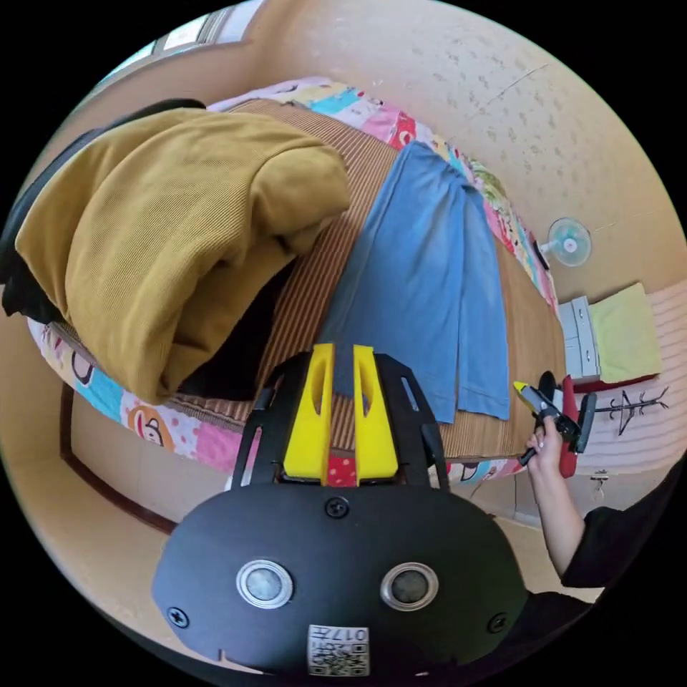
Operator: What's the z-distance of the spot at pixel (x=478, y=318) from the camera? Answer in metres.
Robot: 0.433 metres
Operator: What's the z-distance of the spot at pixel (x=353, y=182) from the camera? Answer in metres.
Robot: 0.357 metres
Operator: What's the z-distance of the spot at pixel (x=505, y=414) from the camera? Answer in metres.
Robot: 0.433 metres
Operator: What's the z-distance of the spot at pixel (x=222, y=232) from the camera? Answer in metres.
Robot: 0.085 metres
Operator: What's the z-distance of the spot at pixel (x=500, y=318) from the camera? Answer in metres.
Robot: 0.488 metres
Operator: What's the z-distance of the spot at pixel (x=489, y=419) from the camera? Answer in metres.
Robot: 0.404 metres
